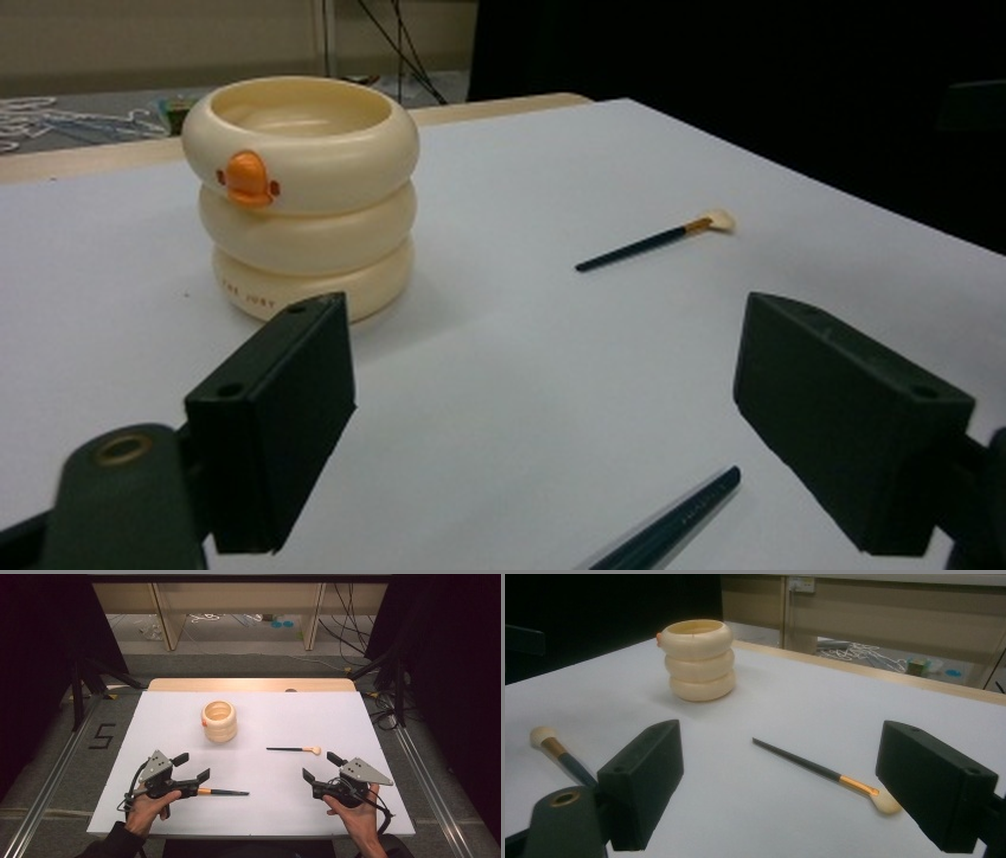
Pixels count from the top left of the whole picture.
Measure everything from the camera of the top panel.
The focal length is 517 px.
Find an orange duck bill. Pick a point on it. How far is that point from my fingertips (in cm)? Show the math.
Where the fingertips would meet: at (547, 320), depth ≈ 11.4 cm
Orange duck bill: at (248, 179), depth ≈ 20.0 cm
Forward = object depth − fingertip depth = 20.0 − 11.4 = 8.6 cm
Right of the fingertips ≈ -10.9 cm
Down from the fingertips ≈ -4.9 cm
Total distance = √(forward² + right² + down²) = √(8.6² + (-10.9)² + (-4.9)²) = 14.7 cm
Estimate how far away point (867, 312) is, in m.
0.35
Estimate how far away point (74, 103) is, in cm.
189.9
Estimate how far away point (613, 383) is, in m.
0.26
